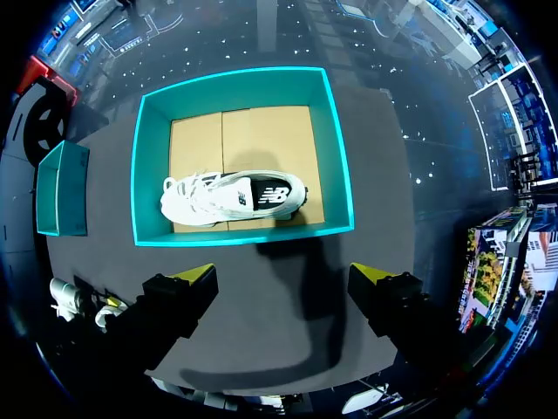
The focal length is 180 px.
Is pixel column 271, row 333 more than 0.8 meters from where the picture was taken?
nope
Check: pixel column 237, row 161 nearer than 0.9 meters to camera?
yep
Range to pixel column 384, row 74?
Roughly 0.452 meters.
